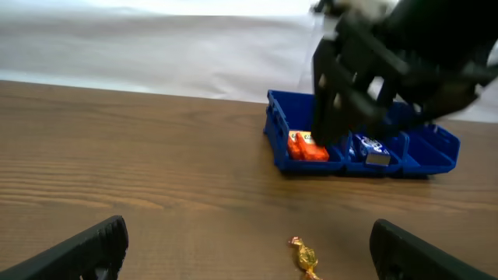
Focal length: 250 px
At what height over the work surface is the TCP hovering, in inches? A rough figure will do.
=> 6
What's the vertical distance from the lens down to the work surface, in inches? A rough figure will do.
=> 10
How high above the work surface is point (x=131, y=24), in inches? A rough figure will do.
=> 6
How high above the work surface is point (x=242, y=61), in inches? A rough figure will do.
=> 4
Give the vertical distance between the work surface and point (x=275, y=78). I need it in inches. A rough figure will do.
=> 3
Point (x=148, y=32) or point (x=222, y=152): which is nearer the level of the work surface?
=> point (x=222, y=152)
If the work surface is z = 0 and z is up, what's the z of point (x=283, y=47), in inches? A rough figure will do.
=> 6
